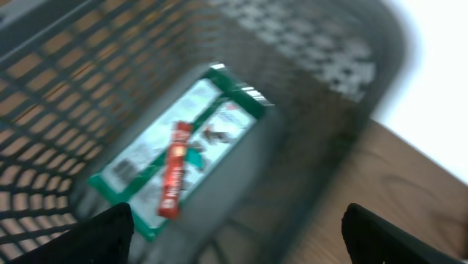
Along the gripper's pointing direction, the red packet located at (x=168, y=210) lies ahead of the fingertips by 20.6 cm.
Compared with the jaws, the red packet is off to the left.
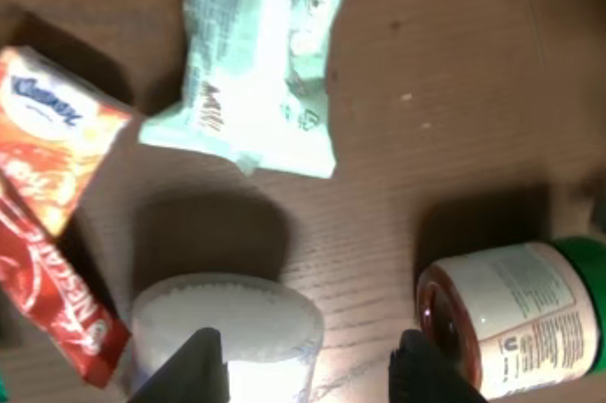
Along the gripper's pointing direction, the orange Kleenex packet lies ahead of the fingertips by 13.4 cm.
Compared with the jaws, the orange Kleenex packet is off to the left.
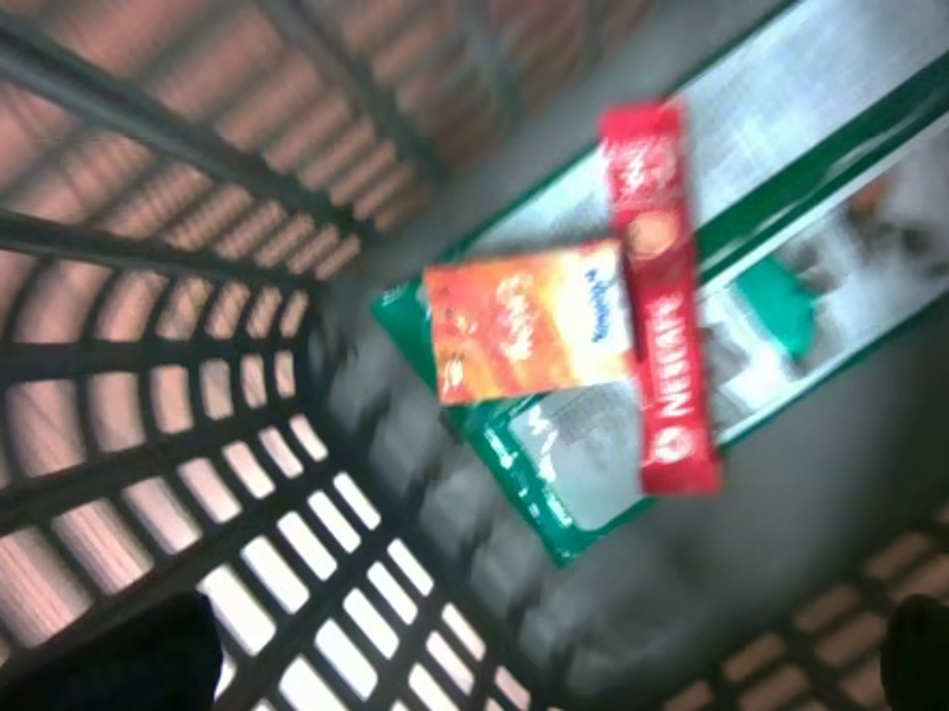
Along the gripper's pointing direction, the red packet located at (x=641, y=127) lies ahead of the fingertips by 22.8 cm.
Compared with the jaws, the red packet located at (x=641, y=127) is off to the right.
